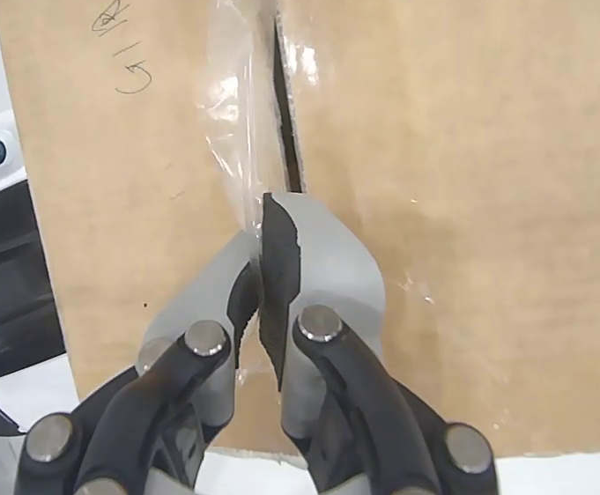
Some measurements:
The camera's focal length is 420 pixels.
From the viewpoint of this photo, point [312, 142] is 14.7 cm away.
The nearer to the camera, of point [449, 109] and point [322, 402], is point [322, 402].
In camera coordinates, point [559, 17] has a depth of 12.4 cm.
From where the picture was taken, point [495, 344] is about 14.6 cm away.
Of point [404, 452] and point [599, 101], the camera is farther from point [599, 101].
